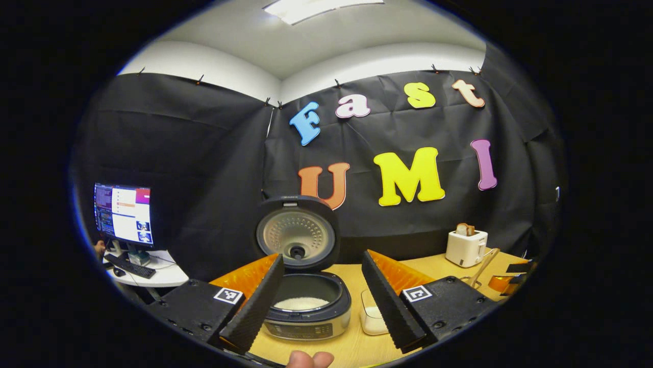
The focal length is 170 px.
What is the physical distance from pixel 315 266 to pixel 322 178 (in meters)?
0.60

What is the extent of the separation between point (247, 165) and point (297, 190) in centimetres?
39.5

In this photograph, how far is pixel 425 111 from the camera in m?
0.66

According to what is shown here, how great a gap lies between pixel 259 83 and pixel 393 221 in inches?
82.39

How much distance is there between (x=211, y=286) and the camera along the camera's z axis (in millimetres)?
61

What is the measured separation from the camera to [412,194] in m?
0.67

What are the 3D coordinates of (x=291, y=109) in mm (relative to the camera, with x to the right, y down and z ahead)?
(-265, -681, 1123)

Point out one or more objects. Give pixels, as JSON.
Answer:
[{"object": "spoon", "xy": [487, 261]}, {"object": "rice cooker", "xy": [306, 317]}, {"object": "monitor", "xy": [122, 213]}]

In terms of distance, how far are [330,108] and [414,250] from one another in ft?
3.51

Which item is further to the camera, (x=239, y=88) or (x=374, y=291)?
(x=239, y=88)

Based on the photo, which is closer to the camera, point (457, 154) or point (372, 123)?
point (457, 154)

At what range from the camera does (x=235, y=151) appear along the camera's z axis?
90.3cm

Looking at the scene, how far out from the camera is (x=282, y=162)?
103.6cm

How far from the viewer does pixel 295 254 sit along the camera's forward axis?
0.37 metres

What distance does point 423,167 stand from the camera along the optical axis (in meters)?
0.65

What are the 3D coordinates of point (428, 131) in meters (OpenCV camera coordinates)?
(0.513, -0.306, 0.650)

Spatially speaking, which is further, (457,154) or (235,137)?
(235,137)

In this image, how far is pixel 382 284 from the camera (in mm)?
86
